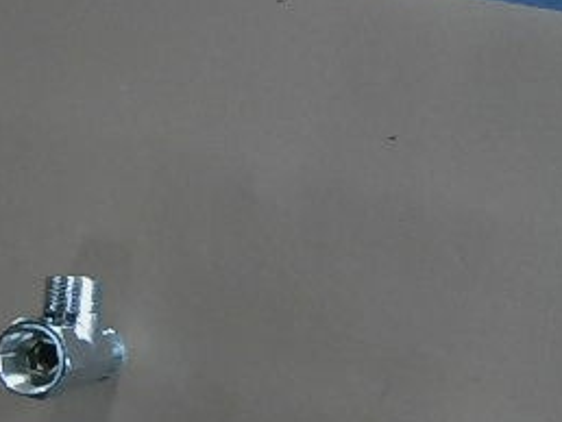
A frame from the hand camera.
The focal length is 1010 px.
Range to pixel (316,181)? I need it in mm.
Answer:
367 mm.
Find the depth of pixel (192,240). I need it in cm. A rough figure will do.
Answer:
37 cm.
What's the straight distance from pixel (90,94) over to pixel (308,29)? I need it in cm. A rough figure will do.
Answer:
8 cm.
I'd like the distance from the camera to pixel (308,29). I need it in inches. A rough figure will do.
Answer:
15 in.
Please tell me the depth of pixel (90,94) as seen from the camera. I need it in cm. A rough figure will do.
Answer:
39 cm.
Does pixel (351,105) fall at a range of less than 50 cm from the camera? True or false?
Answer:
True.
